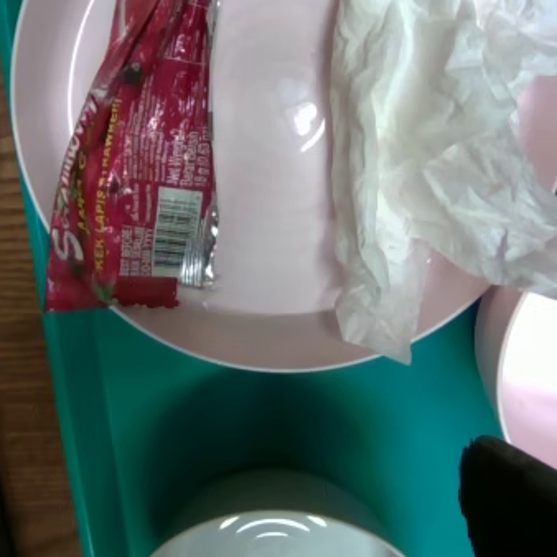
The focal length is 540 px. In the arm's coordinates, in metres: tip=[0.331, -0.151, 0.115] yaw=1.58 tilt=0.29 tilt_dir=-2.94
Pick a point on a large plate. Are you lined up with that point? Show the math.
Large plate: pixel (259, 327)
Spot straight below the gripper: (233, 304)
Offset right in the picture: about 0.011 m
Offset up in the picture: about -0.008 m
Picture right, in the arm's axes = (cos(yaw), sin(yaw)) = (cos(1.58), sin(1.58)) = (-0.009, 1.000)
Picture up, in the arm's axes = (-sin(yaw), cos(yaw)) = (-1.000, -0.009)
Move = offset right * picture right + offset up * picture up = 0.011 * (-0.009, 1.000) + (-0.008) * (-1.000, -0.009) = (0.008, 0.011) m
Goal = tip + move = (0.331, -0.151) + (0.008, 0.011) = (0.339, -0.140) m
Length of the move = sqrt(0.008^2 + 0.011^2) = 0.014 m
Lined up (within 0.02 m)? 0.014 < 0.02, so yes
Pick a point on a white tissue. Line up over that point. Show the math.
White tissue: pixel (450, 35)
Spot straight below the gripper: (233, 304)
Offset right in the picture: about 0.064 m
Offset up in the picture: about 0.090 m
Picture right, in the arm's axes = (cos(yaw), sin(yaw)) = (cos(1.58), sin(1.58)) = (-0.009, 1.000)
Picture up, in the arm's axes = (-sin(yaw), cos(yaw)) = (-1.000, -0.009)
Move = offset right * picture right + offset up * picture up = 0.064 * (-0.009, 1.000) + 0.090 * (-1.000, -0.009) = (-0.091, 0.063) m
Goal = tip + move = (0.331, -0.151) + (-0.091, 0.063) = (0.240, -0.088) m
Length of the move = sqrt((-0.091)^2 + 0.063^2) = 0.111 m
Lined up to begin with (within 0.02 m)? 0.111 >= 0.02, so no
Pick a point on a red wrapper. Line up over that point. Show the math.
Red wrapper: pixel (135, 216)
Spot straight below the gripper: (233, 304)
Offset right in the picture: about -0.034 m
Offset up in the picture: about 0.034 m
Picture right, in the arm's axes = (cos(yaw), sin(yaw)) = (cos(1.58), sin(1.58)) = (-0.009, 1.000)
Picture up, in the arm's axes = (-sin(yaw), cos(yaw)) = (-1.000, -0.009)
Move = offset right * picture right + offset up * picture up = -0.034 * (-0.009, 1.000) + 0.034 * (-1.000, -0.009) = (-0.034, -0.034) m
Goal = tip + move = (0.331, -0.151) + (-0.034, -0.034) = (0.297, -0.185) m
Length of the move = sqrt((-0.034)^2 + (-0.034)^2) = 0.048 m
Lined up to begin with (within 0.02 m)? 0.048 >= 0.02, so no
